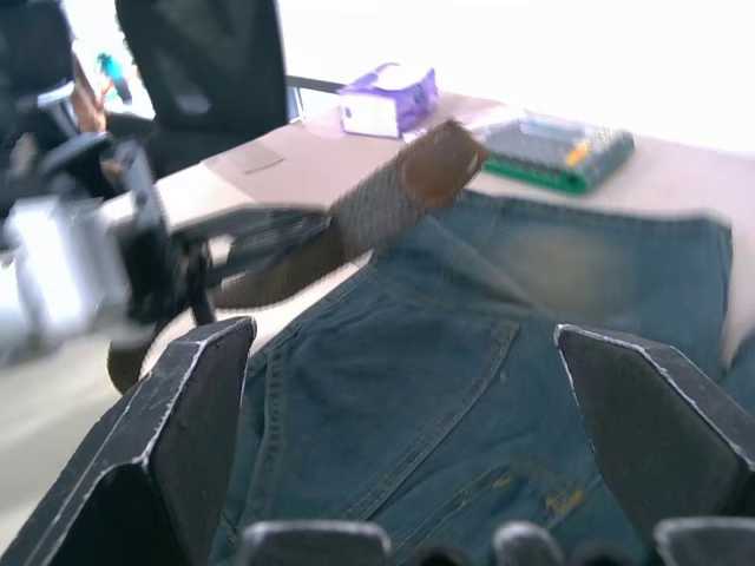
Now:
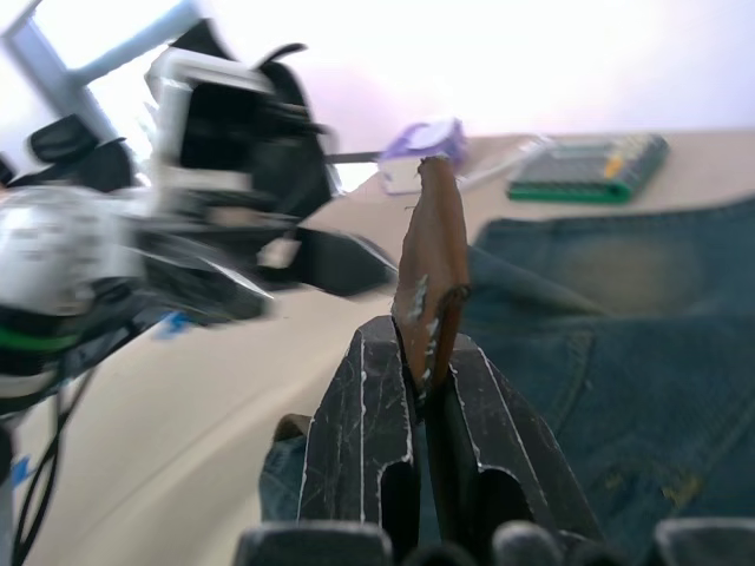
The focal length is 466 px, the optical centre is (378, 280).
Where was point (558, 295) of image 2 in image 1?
[493, 278]
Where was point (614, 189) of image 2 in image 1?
[572, 178]
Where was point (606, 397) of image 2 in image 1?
[515, 394]
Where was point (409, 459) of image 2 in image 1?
on the gripper
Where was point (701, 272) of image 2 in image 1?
[634, 284]
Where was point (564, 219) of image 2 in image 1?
[517, 199]
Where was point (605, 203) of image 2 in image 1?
[561, 191]
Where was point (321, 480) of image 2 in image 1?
on the gripper
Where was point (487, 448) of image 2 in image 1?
on the gripper
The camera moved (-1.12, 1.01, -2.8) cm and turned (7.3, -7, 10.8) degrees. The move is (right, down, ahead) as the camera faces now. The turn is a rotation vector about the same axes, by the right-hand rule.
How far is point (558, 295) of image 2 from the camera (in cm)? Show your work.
In image 1: (493, 278)
Lens distortion: small
Corrected for the turn = (493, 278) rotated by (-7.3, 7, -10.8) degrees = (559, 310)
Shift in y = 310 − 295 = 15 px
Pixels from centre = 310 − 280 = 30 px
Depth = (focal length × move down − pixels from centre × move ahead) ÷ shift = (466 × 1.01 − 30 × (-2.8)) ÷ 15 = (470.66 − (-84)) ÷ 15 = 554.66 ÷ 15 = 37.0 cm
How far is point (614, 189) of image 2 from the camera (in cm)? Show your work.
In image 1: (572, 178)
Lens distortion: small
Corrected for the turn = (572, 178) rotated by (-7.3, 7, -10.8) degrees = (618, 194)
Shift in y = 194 − 189 = 5 px, too small to triangulate
Estimated depth ≈ 46.6 cm
